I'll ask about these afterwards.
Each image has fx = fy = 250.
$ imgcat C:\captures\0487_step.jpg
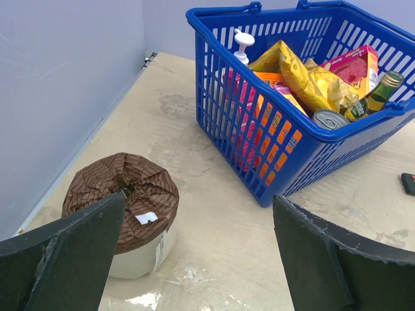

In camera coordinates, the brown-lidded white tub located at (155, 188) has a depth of 26 centimeters.
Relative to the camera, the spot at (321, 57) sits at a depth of 59 centimeters.
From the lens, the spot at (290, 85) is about 44 centimeters away.
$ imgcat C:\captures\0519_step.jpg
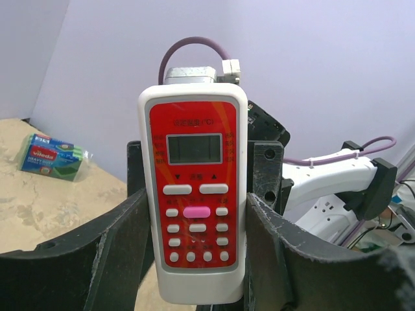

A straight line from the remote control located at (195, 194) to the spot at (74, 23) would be 82 centimeters long.
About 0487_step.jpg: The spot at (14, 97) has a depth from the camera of 31 centimeters.
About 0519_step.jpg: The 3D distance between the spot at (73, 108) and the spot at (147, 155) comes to 79 centimeters.
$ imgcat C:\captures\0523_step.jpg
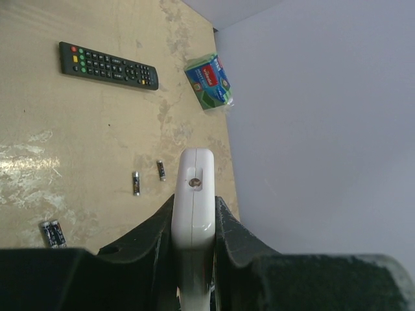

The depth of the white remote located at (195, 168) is 11 centimeters.
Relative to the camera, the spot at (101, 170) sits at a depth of 40 centimeters.
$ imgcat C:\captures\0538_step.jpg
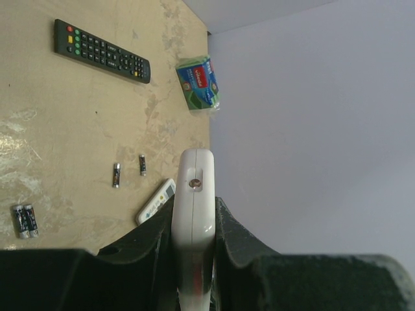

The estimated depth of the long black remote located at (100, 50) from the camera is 40 centimeters.
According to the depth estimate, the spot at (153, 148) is 55 centimeters from the camera.
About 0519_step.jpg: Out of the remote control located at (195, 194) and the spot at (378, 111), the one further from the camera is the spot at (378, 111).
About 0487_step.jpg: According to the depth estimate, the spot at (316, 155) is 29 centimeters from the camera.
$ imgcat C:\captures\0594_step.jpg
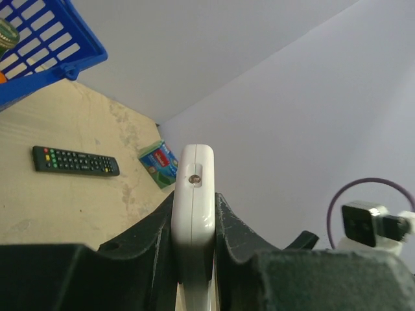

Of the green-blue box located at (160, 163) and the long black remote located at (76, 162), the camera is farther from the green-blue box.
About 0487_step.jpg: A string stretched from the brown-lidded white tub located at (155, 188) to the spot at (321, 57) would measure 53 centimeters.
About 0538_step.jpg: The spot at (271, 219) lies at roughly 76 centimeters from the camera.
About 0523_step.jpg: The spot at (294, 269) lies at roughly 3 centimeters from the camera.
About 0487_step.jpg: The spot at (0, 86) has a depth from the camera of 29 centimeters.
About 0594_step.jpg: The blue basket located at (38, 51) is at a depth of 39 centimeters.
